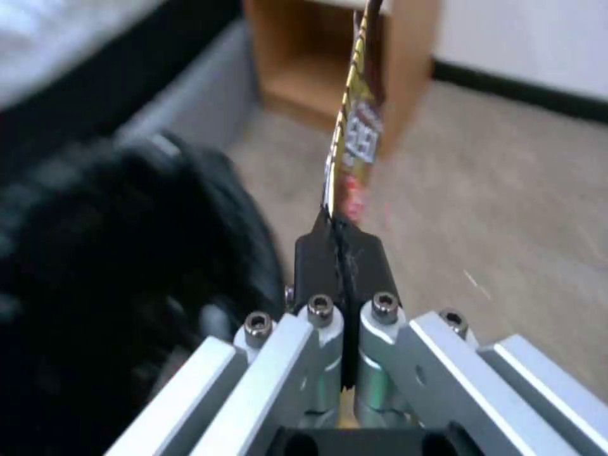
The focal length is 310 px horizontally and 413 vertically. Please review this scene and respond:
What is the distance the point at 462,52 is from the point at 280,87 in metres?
0.505

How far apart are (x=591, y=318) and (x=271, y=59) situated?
832 millimetres

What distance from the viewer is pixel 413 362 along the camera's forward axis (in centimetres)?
7.7

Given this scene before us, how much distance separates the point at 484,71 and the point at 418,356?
0.944 meters

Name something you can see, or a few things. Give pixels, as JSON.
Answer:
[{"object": "snack wrapper", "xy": [353, 135]}]

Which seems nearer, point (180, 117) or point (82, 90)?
point (82, 90)

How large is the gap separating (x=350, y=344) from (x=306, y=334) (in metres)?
0.028

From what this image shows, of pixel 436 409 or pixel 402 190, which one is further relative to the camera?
pixel 402 190

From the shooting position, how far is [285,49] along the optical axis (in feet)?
2.974

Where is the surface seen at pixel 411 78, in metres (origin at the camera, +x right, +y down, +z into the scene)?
(0.265, -0.282, 0.769)

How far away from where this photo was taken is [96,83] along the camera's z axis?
575 millimetres

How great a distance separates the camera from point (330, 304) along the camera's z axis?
91mm

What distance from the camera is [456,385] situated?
2.50 inches

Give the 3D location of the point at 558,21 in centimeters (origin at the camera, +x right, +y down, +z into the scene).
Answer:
(57.1, -35.1, 69.8)

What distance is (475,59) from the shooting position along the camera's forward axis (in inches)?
32.58

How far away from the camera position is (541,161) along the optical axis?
0.718m

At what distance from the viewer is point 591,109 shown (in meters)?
0.740

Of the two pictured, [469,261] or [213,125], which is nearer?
[469,261]
